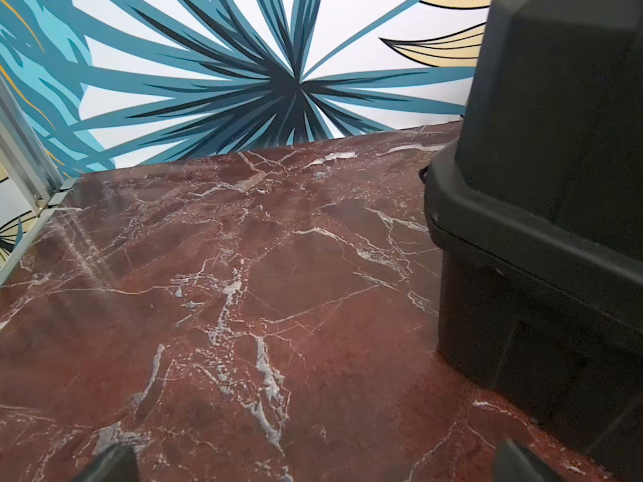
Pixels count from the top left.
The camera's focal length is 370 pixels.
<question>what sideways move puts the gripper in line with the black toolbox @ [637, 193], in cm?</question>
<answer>8.3 centimetres right</answer>
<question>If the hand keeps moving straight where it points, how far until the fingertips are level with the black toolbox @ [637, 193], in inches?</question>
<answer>1.1 inches</answer>
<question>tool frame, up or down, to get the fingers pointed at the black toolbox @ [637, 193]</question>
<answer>up</answer>
